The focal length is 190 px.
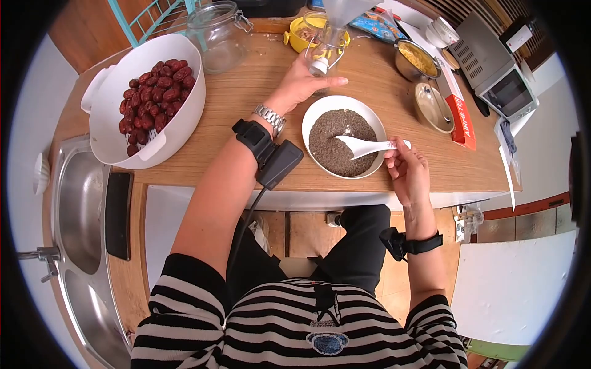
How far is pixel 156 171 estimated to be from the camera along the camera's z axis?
0.875ft

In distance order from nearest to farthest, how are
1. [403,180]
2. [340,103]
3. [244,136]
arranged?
[244,136]
[403,180]
[340,103]

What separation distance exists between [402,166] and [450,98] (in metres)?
0.310

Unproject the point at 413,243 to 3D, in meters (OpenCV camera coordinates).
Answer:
(0.198, 0.109, 0.259)

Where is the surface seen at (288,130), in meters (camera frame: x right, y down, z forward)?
(-0.012, -0.079, 0.305)

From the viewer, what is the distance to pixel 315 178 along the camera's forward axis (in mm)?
294

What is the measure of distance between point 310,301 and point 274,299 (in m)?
0.049

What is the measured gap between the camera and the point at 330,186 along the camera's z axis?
0.293 meters

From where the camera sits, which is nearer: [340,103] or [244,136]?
[244,136]

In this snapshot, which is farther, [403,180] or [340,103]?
[340,103]

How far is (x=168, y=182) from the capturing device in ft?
0.879

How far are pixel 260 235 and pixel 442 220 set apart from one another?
1419mm

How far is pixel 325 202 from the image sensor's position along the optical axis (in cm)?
101.3

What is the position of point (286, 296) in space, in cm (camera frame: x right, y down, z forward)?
(-1.1, 15.5, 21.7)

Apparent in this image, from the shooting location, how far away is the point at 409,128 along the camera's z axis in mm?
340

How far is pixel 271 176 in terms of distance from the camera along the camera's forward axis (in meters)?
0.245

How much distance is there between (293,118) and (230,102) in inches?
4.67

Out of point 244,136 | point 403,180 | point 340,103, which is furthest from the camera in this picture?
point 340,103

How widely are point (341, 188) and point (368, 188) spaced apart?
4.9cm

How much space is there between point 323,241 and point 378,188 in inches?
30.29

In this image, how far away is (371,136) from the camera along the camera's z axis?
0.306 meters

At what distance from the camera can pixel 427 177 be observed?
0.240m
